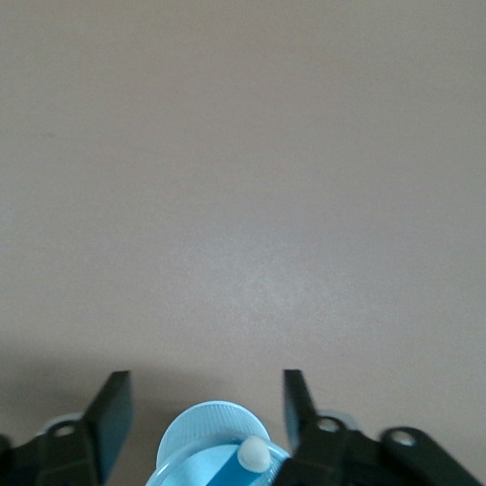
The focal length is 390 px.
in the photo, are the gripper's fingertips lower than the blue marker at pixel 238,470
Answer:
No.
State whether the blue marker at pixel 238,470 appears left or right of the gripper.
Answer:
Right, judging by the image.
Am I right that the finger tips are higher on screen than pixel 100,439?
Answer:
Yes.
